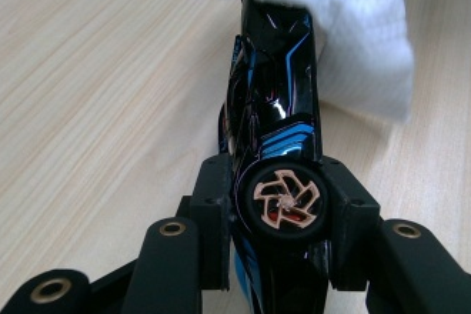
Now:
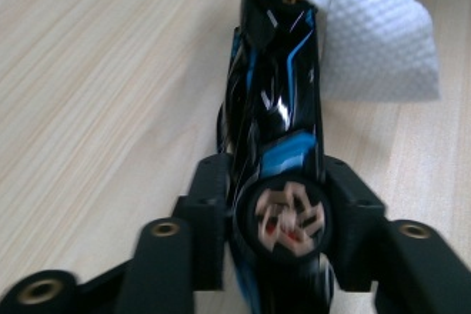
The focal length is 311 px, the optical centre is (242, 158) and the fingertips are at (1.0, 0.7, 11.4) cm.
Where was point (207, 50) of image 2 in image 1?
[210, 74]
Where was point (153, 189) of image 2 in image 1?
[150, 213]
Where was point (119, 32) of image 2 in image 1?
[124, 53]
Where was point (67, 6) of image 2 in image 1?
[76, 27]
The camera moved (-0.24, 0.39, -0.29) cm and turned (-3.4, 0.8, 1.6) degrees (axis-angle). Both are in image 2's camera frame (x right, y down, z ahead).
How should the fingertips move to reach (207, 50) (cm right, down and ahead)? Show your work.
In image 1: (210, 74)
Lens distortion: small
Corrected for the turn = (210, 74) rotated by (3.4, -0.8, -1.6) degrees = (202, 55)
Shift in x = 202 − 207 = -5 px, too small to triangulate
Depth ≈ 19.6 cm
Right of the camera = (x − centre x) × depth / focal length = (207 − 242) × 19.6 / 311 = -2.2 cm
Down from the camera = (y − centre y) × depth / focal length = (50 − 158) × 19.6 / 311 = -6.8 cm
Offset = (right, down, depth) − fingertips = (-2.2, -6.8, 19.6) − (1.0, 0.7, 11.4) = (-3.2, -7.5, 8.2) cm
Would closing now pinch that exact spot? no
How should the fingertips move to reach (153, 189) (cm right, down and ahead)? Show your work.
In image 1: (150, 213)
Lens distortion: small
Corrected for the turn = (150, 213) rotated by (3.4, -0.8, -1.6) degrees = (147, 197)
Shift in y = 197 − 189 = 8 px, too small to triangulate
Depth ≈ 15.5 cm
Right of the camera = (x − centre x) × depth / focal length = (153 − 242) × 15.5 / 311 = -4.4 cm
Down from the camera = (y − centre y) × depth / focal length = (189 − 158) × 15.5 / 311 = 1.5 cm
Offset = (right, down, depth) − fingertips = (-4.4, 1.5, 15.5) − (1.0, 0.7, 11.4) = (-5.4, 0.8, 4.1) cm
Would closing now pinch that exact spot? no
